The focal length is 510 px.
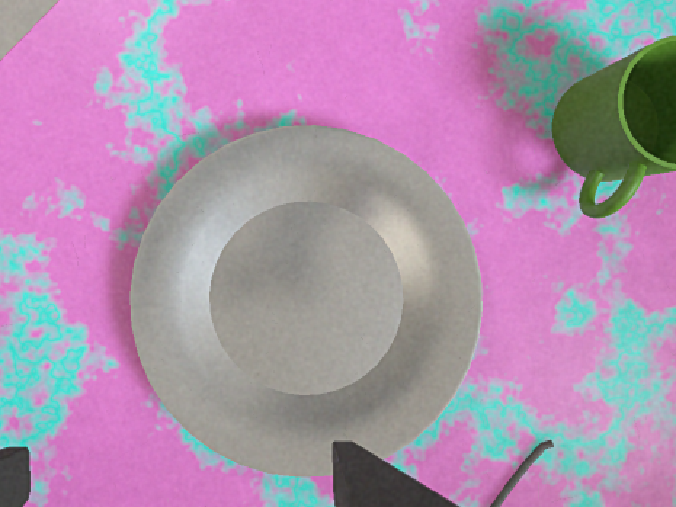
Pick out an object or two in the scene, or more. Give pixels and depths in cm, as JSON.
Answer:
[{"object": "mug", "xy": [662, 112], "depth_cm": 40.0}, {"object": "plate", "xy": [306, 299], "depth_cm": 38.6}]

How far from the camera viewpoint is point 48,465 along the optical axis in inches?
14.83

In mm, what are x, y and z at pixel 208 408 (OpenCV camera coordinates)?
(-96, 112, 371)

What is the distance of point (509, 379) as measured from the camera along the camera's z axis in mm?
408

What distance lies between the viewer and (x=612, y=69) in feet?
1.13

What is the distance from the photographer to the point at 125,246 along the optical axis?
375mm

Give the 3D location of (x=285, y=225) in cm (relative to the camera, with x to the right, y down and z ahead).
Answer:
(-4.1, -2.1, 38.2)

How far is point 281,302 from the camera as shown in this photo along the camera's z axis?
0.38 metres

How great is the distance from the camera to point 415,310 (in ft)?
1.28

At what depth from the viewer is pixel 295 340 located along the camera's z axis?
0.39 metres

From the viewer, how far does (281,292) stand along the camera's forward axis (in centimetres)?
38.4
